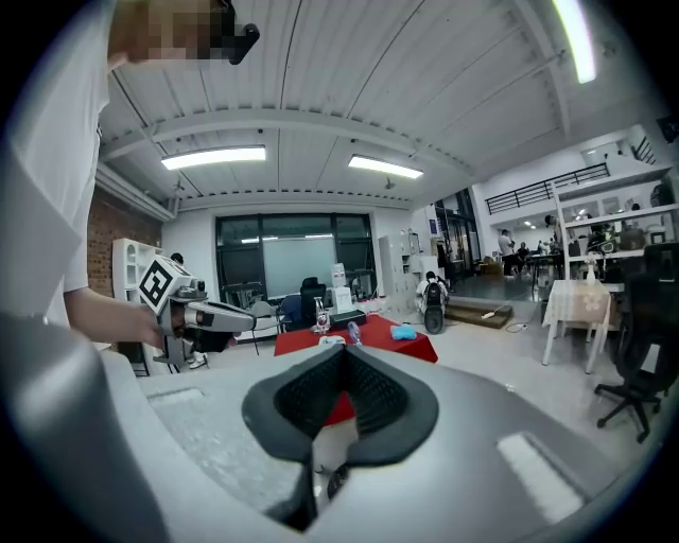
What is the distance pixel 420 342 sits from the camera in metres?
0.775

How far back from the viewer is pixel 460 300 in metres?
3.009

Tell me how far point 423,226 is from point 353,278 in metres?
2.674

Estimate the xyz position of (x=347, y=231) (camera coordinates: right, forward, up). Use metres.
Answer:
(0.109, 3.952, 0.932)

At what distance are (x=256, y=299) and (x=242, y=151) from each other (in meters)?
2.774

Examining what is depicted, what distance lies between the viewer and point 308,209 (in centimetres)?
344.2

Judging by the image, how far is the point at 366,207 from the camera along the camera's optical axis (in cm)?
374.6

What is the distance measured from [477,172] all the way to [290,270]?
4.486m

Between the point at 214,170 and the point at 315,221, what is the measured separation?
230.8 cm

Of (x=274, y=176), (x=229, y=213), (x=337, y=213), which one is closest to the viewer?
(x=274, y=176)

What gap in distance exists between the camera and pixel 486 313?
92.24 inches

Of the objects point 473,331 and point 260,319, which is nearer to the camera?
point 473,331

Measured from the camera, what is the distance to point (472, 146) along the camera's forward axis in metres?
1.828

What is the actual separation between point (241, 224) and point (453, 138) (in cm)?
424.4

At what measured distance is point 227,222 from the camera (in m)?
3.024

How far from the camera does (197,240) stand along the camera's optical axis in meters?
2.486

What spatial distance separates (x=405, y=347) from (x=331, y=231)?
339.8 cm

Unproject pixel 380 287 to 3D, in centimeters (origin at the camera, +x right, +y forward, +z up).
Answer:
(91.6, 388.0, -46.8)

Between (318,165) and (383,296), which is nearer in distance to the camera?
(318,165)

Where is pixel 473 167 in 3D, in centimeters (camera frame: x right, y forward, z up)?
(263.1, 238.4, 205.8)

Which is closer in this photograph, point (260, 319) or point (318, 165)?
point (318, 165)

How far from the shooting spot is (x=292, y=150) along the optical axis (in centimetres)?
188.1

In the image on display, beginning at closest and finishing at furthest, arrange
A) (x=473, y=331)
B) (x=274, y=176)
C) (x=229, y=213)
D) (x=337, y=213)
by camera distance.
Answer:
(x=473, y=331)
(x=274, y=176)
(x=229, y=213)
(x=337, y=213)
